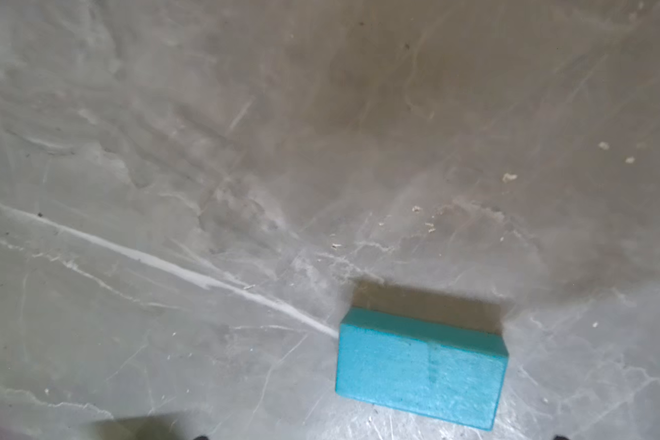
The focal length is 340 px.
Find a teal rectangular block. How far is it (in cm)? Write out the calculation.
Pixel: (414, 366)
Opposite edges: (339, 347), (502, 384)
Span in pixels = √((502 − 339)² + (384 − 347)²) = 167 px
Physical span ≈ 5.9 cm
Depth = focal length × physical span / span in pixels = 340 × 5.9 / 167 = 12.0 cm
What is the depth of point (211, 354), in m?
0.159
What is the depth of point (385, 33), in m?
0.115
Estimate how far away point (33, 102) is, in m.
0.149
